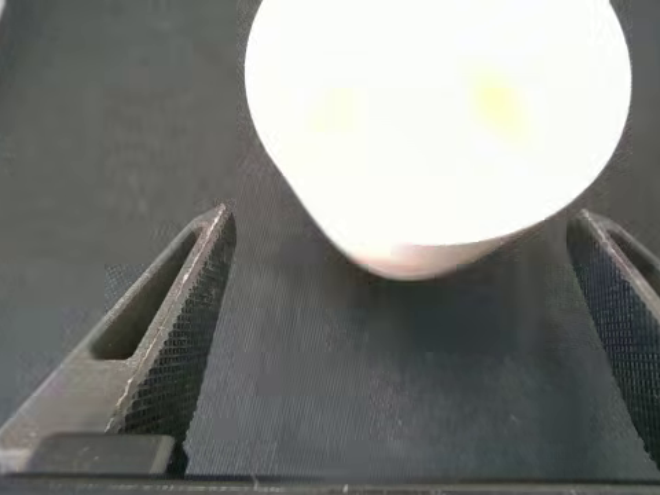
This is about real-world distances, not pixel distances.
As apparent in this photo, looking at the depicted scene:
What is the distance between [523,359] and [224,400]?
118 mm

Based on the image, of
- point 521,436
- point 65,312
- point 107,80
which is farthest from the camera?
point 107,80

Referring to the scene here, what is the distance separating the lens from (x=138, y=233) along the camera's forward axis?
0.652 ft

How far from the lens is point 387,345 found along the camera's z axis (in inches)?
6.94

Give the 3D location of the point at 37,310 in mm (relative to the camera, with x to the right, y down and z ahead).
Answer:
(-122, 26, 193)

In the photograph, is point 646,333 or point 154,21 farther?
point 154,21

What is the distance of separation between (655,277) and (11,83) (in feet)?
0.914

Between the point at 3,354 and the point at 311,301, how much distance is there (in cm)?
12.8

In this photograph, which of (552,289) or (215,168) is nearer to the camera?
(552,289)

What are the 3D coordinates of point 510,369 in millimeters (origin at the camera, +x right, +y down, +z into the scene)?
(71, 48, 170)

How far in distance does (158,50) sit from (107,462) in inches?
8.37

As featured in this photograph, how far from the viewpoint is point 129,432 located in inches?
2.89

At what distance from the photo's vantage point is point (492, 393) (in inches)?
6.60

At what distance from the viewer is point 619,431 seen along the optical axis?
0.160 metres

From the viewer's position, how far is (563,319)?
0.173 metres

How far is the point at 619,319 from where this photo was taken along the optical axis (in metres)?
0.096

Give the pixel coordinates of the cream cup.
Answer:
[437, 124]

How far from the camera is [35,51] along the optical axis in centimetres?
23.1
